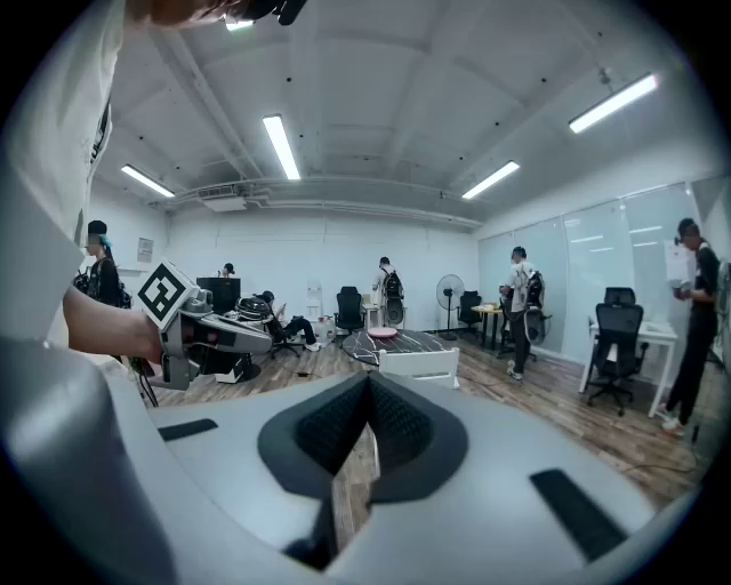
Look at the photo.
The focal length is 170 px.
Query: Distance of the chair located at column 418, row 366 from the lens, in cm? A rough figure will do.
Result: Approximately 70 centimeters.
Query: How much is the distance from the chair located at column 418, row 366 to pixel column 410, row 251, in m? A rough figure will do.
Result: I get 3.39 meters.
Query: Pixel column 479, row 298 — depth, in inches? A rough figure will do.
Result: Depth: 144 inches.
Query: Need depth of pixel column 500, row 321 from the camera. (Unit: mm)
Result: Its depth is about 2822 millimeters.
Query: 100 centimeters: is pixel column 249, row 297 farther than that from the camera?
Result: Yes
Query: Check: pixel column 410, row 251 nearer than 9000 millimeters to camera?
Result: Yes
